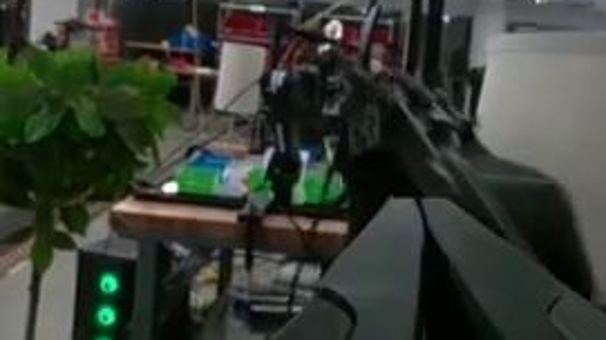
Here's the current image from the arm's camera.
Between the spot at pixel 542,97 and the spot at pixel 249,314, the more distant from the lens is the spot at pixel 249,314.
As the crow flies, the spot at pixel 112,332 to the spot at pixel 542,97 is 2.31 m.
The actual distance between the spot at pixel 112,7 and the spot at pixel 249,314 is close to 3.66 m.
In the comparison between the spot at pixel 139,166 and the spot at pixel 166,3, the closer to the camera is the spot at pixel 139,166.
